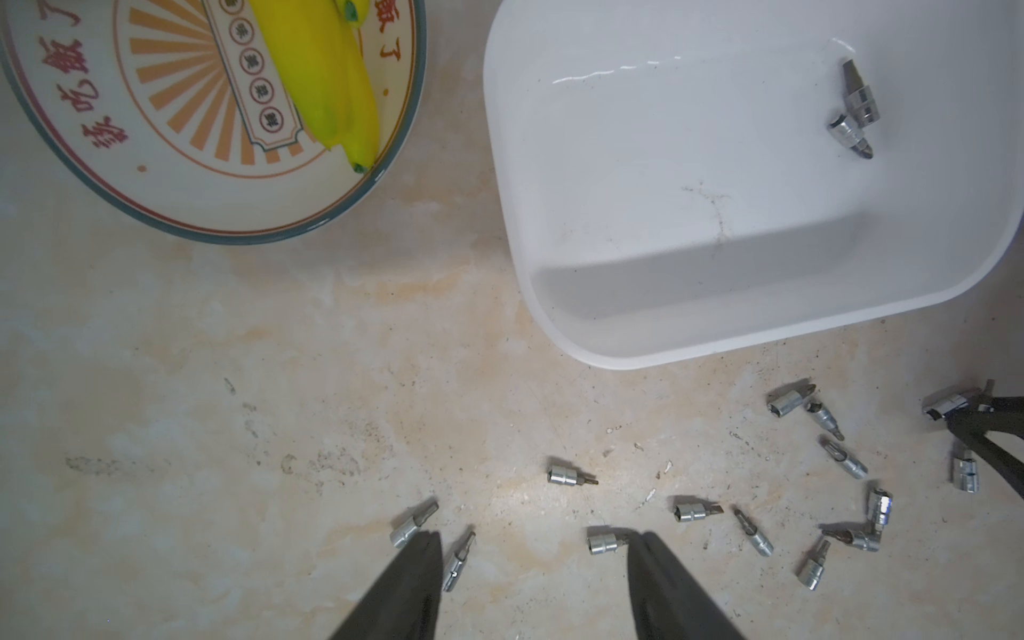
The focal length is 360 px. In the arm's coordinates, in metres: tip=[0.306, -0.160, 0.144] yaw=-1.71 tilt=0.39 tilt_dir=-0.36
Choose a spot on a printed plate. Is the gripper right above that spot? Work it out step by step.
Printed plate: pixel (166, 138)
Where the gripper would land: (502, 397)
Error right in the picture ≈ -0.179 m
Error up in the picture ≈ 0.140 m
Picture right, in the arm's axes = (cos(yaw), sin(yaw)) = (cos(-1.71), sin(-1.71)) = (-0.139, -0.990)
Picture up, in the arm's axes = (-sin(yaw), cos(yaw)) = (0.990, -0.139)
Move = error right · picture right + error up · picture up = -0.179 · (-0.139, -0.990) + 0.140 · (0.990, -0.139) = (0.163, 0.158) m
New position = tip + move = (0.306, -0.160) + (0.163, 0.158) = (0.469, -0.002) m
Distance to move = √(0.163² + 0.158²) = 0.227 m
Lined up (within 0.02 m)? 0.227 ≥ 0.02, so no
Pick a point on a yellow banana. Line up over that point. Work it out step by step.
Yellow banana: pixel (326, 82)
Where the gripper would land: (502, 397)
Error right in the picture ≈ -0.071 m
Error up in the picture ≈ 0.139 m
Picture right, in the arm's axes = (cos(yaw), sin(yaw)) = (cos(-1.71), sin(-1.71)) = (-0.139, -0.990)
Picture up, in the arm's axes = (-sin(yaw), cos(yaw)) = (0.990, -0.139)
Move = error right · picture right + error up · picture up = -0.071 · (-0.139, -0.990) + 0.139 · (0.990, -0.139) = (0.147, 0.051) m
New position = tip + move = (0.306, -0.160) + (0.147, 0.051) = (0.453, -0.109) m
Distance to move = √(0.147² + 0.051²) = 0.156 m
Lined up before moving (within 0.02 m)? 0.156 ≥ 0.02, so no
